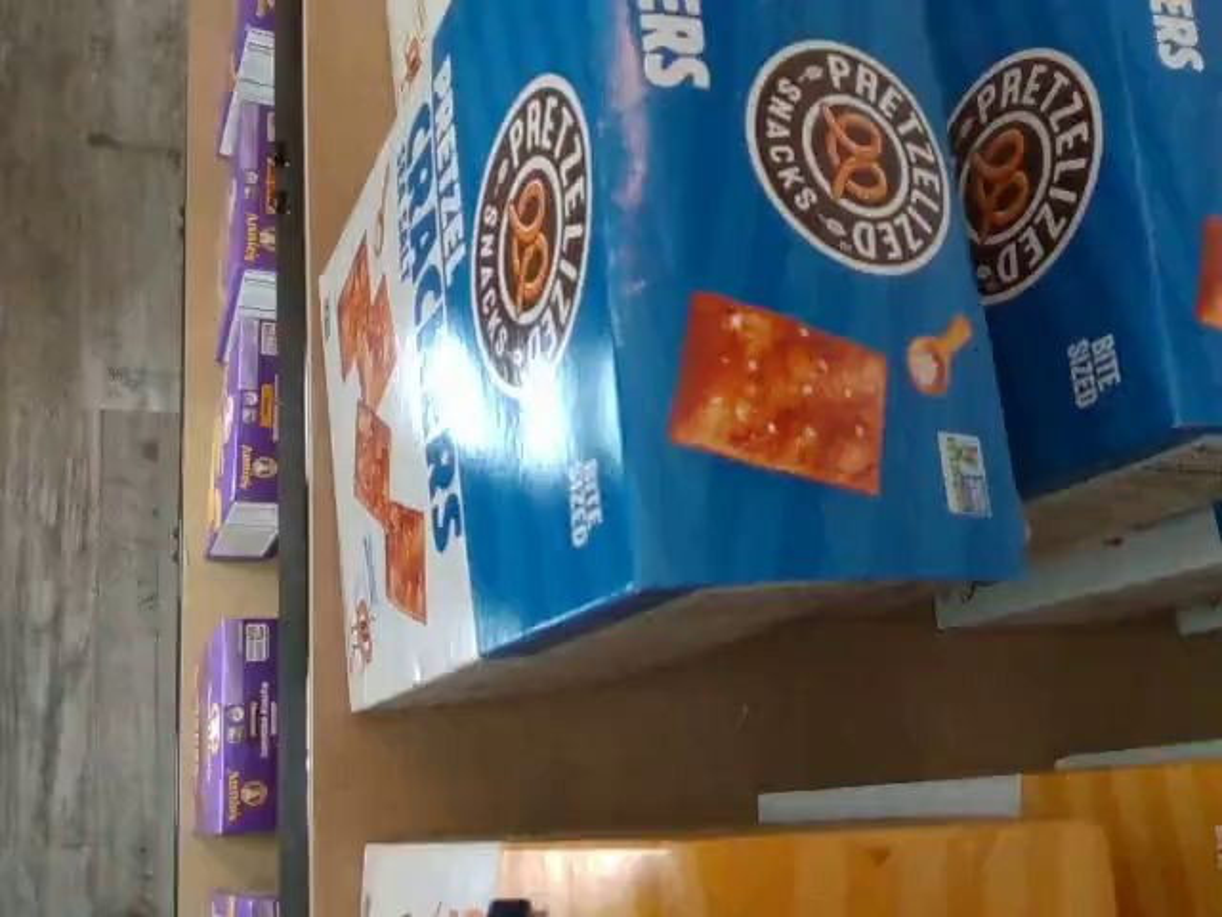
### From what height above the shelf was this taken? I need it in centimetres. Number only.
35.5

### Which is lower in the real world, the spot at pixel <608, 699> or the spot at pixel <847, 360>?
spot at pixel <608, 699>

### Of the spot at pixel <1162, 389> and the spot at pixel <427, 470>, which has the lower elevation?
spot at pixel <427, 470>

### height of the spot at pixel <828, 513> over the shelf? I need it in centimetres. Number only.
21.7

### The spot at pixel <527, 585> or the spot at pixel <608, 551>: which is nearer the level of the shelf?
spot at pixel <527, 585>

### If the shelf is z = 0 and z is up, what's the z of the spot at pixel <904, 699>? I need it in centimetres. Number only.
0.0

